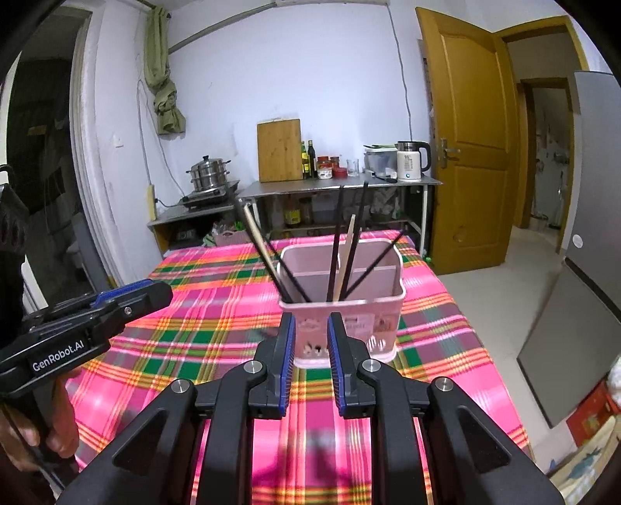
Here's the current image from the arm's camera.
From the viewpoint of this shot, is pixel column 384, row 352 under 16cm away?
Answer: no
Which is farther from the spot the photo was taken from, pixel column 353, row 434 or pixel column 483, row 321?
Answer: pixel column 483, row 321
Need to know if pixel column 436, row 285 is further from the camera than pixel column 156, row 167.
Answer: no
